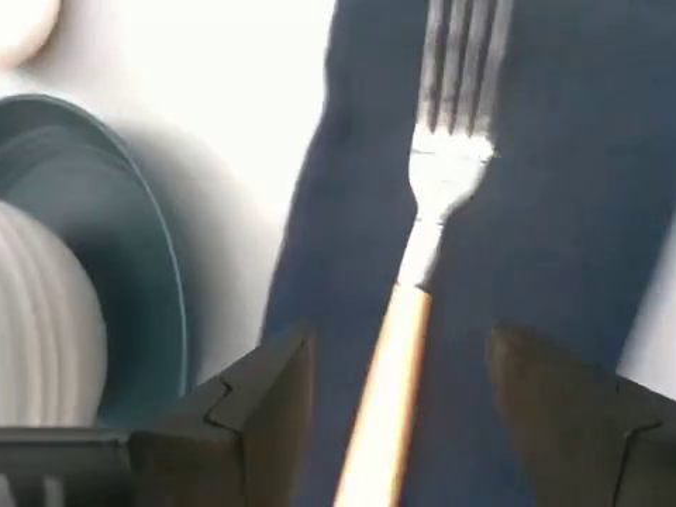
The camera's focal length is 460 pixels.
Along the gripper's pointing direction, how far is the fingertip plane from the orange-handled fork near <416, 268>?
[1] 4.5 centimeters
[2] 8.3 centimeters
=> [1]
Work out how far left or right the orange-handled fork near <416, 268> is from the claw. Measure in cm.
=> Right: 0.8 centimeters.
